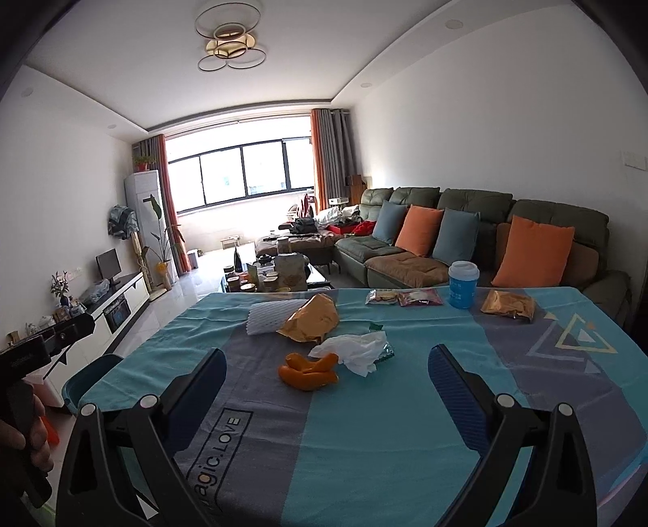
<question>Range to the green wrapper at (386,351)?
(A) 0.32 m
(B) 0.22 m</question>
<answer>(A) 0.32 m</answer>
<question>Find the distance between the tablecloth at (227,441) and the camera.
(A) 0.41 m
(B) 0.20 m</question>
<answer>(B) 0.20 m</answer>
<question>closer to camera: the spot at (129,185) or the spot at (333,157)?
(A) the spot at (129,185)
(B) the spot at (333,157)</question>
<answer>(A) the spot at (129,185)</answer>
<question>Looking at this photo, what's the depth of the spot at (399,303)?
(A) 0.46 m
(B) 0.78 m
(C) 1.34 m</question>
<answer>(A) 0.46 m</answer>
